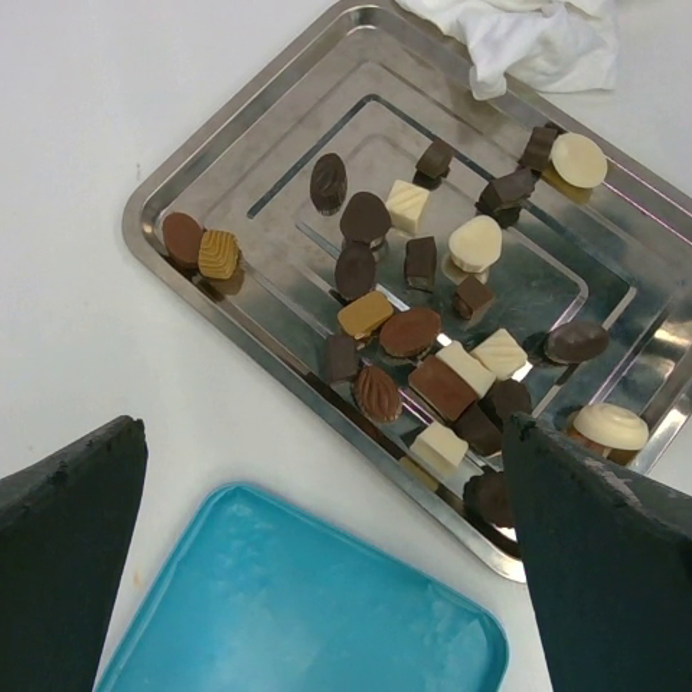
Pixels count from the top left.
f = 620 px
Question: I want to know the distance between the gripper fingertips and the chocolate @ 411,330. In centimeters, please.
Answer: Around 22.4 centimeters.

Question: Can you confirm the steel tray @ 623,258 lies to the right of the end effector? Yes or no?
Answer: Yes.

